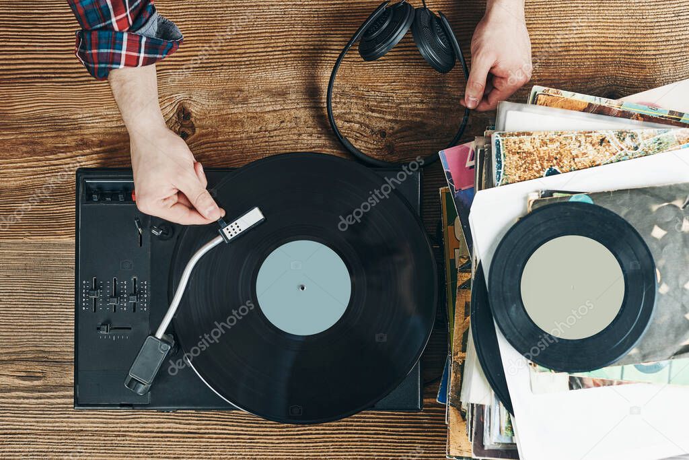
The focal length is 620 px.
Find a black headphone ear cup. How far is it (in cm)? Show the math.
Location: (432, 40)
Edge pixels: (418, 8), (447, 72)
Span in the image = sqrt((447 - 418)^2 + (72 - 8)^2) = 70 px
Actual span: about 7.9 cm
Depth = focal length * actual span / span in the image = 620 * 7.9 / 70 = 70.0 cm
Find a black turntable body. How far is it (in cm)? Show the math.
Location: (145, 294)
Edge pixels: (77, 269), (421, 382)
Span in the image = sqrt((421 - 77)^2 + (382 - 269)^2) = 362 px
Actual span: about 41.9 cm
Depth = focal length * actual span / span in the image = 620 * 41.9 / 362 = 71.8 cm
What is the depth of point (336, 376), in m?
0.684
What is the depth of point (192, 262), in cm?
67.7
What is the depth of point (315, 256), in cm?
70.9
